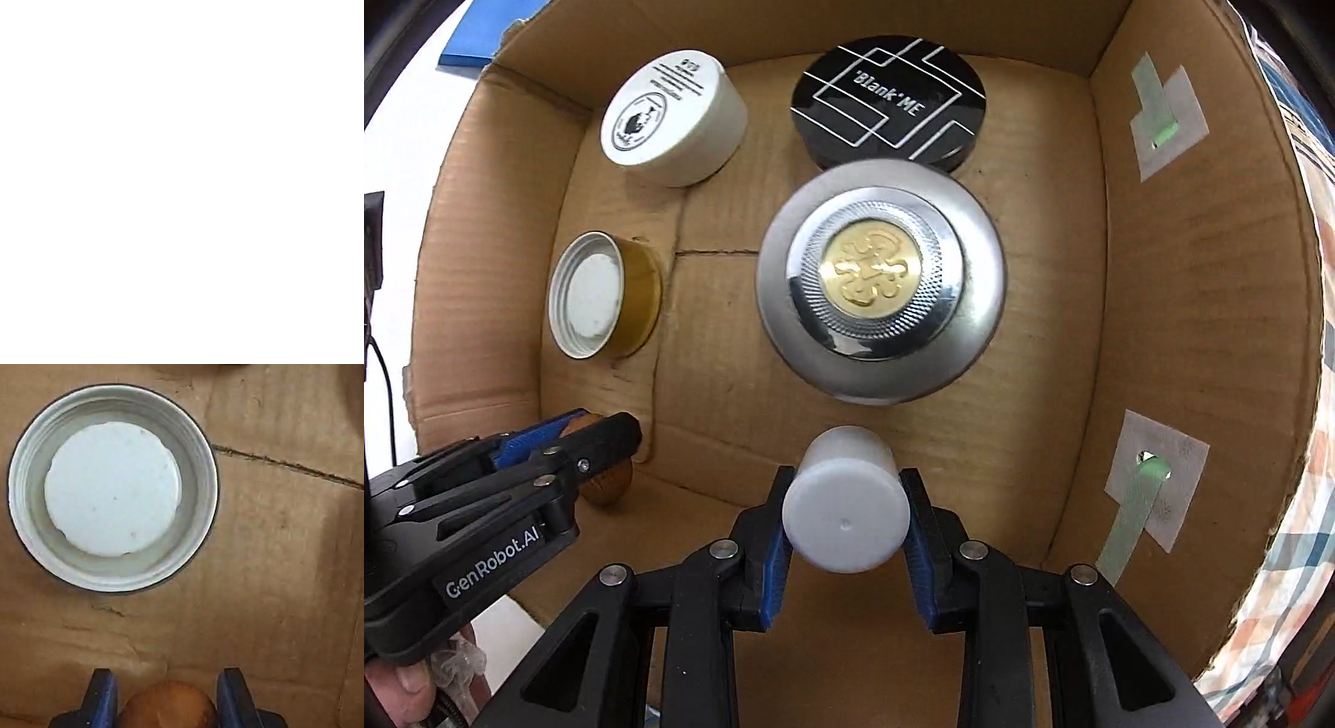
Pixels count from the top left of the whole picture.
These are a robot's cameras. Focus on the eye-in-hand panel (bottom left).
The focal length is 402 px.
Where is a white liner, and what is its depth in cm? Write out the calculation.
Position in the image: (113, 489)
Edge pixels: (43, 489), (181, 489)
Apparent size = 181 - 43 = 138 px
True size: about 4.3 cm
Depth = focal length * true size / apparent size = 402 * 4.3 / 138 = 12.5 cm
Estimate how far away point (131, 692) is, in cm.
15.8
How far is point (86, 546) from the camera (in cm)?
12.4
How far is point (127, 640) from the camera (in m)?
0.156
